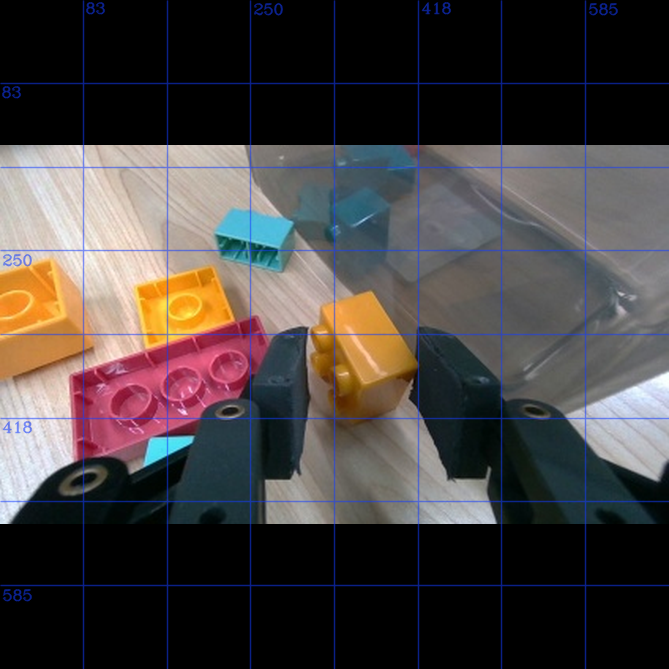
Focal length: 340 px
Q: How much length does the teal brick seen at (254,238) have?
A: roughly 3.6cm
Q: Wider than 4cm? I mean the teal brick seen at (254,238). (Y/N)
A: N
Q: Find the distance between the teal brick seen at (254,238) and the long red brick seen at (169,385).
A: roughly 7.1cm
